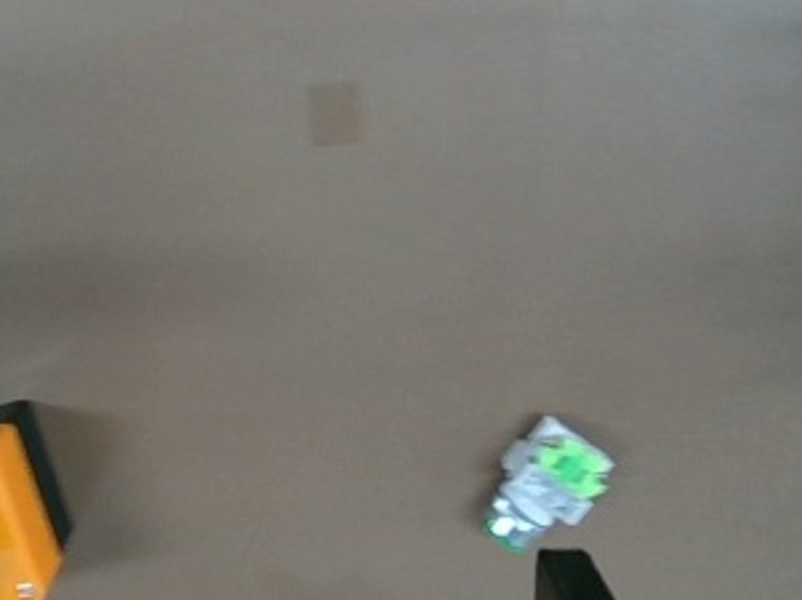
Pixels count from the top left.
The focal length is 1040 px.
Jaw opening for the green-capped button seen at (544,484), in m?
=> Approximately 0.047 m.
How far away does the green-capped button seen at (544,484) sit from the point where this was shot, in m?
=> About 0.490 m from the camera.
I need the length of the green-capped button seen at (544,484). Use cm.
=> It measures roughly 6.8 cm.
